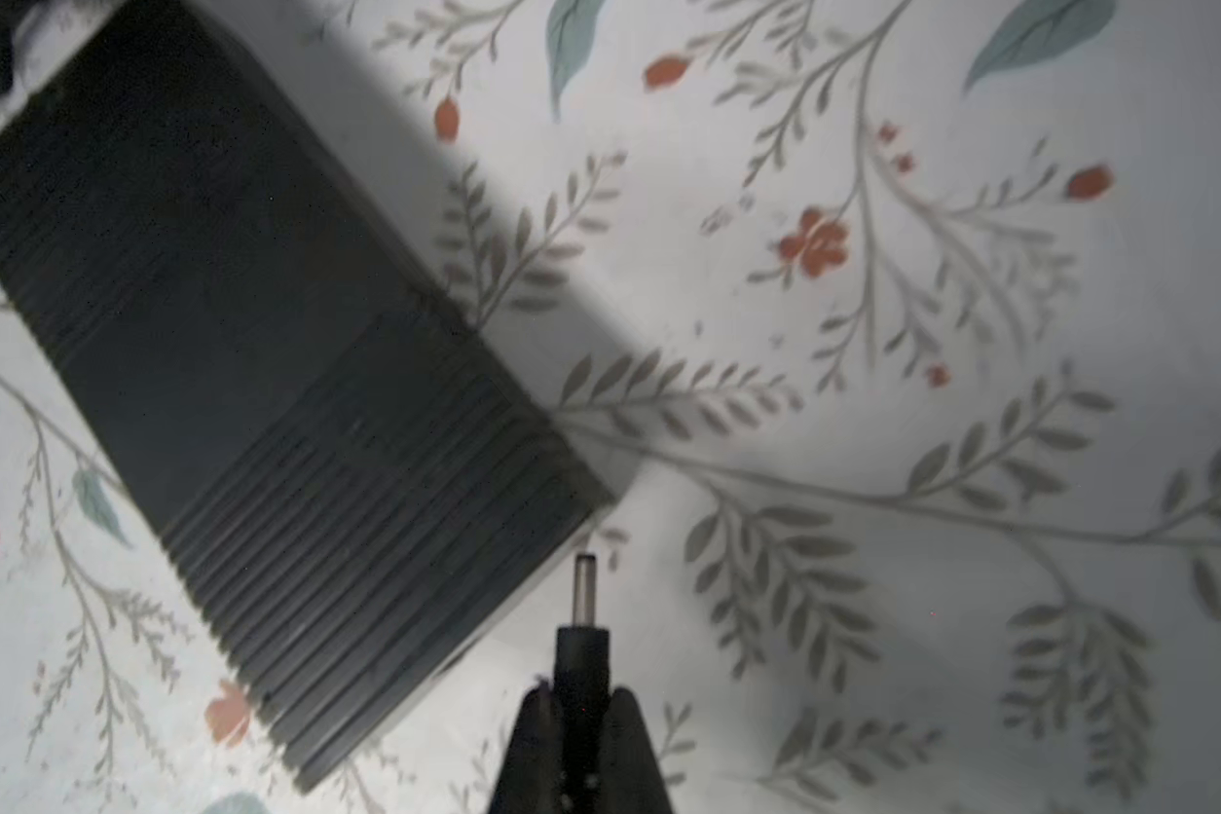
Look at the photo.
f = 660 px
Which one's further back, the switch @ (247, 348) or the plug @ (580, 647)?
the switch

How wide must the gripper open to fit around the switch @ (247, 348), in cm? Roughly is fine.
7 cm

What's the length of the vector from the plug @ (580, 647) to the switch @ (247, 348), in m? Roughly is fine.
0.08 m

